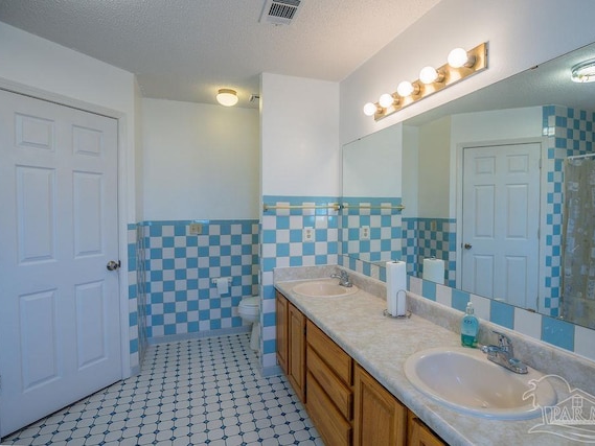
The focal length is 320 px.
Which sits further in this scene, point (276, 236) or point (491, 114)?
point (276, 236)

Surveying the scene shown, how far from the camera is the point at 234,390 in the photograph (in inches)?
91.0

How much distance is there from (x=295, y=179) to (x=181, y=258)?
4.73 feet

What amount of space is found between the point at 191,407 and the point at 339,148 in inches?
84.0

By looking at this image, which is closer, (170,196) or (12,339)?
(12,339)

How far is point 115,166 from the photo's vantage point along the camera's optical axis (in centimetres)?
238

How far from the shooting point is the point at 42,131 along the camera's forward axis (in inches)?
78.5

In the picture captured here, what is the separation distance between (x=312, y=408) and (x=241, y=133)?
256 centimetres

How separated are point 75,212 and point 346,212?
1883 mm

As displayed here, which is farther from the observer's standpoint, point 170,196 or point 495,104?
point 170,196

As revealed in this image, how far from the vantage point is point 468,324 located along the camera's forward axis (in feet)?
4.15

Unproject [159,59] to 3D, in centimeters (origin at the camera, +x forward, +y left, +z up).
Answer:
(221, 93, 111)

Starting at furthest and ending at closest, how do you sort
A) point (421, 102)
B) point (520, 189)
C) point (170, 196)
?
point (170, 196)
point (421, 102)
point (520, 189)

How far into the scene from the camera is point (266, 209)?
242 cm

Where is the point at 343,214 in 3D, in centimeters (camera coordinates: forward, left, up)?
(257, -37, 7)

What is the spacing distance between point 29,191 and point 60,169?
0.71 ft

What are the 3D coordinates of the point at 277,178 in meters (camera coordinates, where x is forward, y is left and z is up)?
(2.47, 0.15, 0.34)

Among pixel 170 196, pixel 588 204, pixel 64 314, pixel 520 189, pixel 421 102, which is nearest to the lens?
pixel 588 204

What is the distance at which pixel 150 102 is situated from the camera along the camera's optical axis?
3014 mm

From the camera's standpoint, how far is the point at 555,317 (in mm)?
1054

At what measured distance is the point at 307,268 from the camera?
100 inches

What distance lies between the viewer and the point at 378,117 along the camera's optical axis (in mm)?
2097

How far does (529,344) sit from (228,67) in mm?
2371
